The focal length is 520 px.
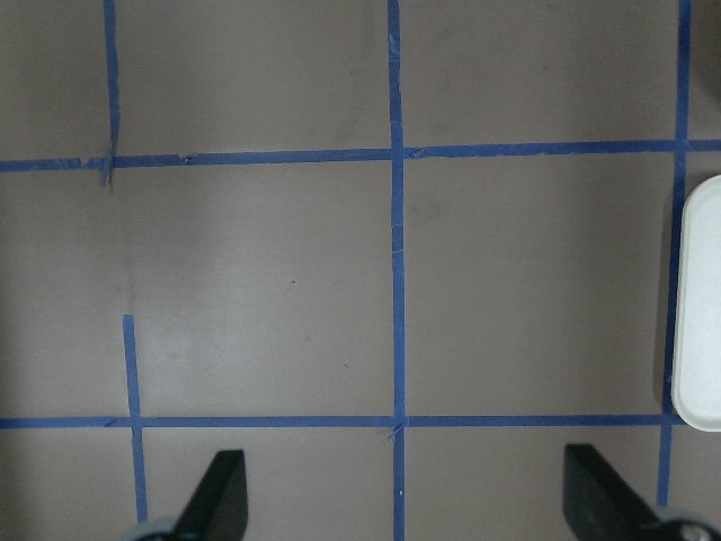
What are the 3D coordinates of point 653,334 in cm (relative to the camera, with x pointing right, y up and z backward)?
(25.5, -5.6, -45.8)

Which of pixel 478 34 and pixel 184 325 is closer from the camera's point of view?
pixel 478 34

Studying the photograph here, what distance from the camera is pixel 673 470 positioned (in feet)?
1.546

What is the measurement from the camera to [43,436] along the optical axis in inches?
19.48

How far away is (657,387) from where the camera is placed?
0.463 metres

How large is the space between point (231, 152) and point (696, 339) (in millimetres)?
437

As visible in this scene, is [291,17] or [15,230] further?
[15,230]

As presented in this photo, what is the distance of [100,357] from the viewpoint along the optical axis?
48.3 centimetres

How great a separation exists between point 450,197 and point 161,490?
38.3 cm

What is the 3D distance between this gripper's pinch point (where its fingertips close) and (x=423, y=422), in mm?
329

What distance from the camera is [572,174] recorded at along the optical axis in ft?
1.460

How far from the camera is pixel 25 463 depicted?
1.637 feet

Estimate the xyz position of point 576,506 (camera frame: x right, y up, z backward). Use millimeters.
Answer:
(56, -62, -137)

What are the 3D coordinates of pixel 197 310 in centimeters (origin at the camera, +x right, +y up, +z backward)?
(-14.9, -3.6, -47.3)

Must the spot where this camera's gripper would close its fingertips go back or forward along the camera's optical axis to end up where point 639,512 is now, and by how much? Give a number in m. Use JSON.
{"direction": "back", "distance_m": 0.050}

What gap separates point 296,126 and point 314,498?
339mm

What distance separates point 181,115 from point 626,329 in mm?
430

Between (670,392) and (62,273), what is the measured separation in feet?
1.822

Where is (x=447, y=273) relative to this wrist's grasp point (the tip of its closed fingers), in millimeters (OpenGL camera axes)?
(63, 55, -300)

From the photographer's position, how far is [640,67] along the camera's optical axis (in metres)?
0.433

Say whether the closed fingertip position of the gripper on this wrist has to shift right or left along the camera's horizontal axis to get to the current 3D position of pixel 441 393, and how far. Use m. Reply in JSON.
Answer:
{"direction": "right", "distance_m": 0.059}

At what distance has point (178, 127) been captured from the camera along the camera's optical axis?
454 millimetres

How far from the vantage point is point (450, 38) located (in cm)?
43.7

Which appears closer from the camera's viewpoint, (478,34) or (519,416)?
(478,34)

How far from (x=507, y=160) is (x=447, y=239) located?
83 millimetres
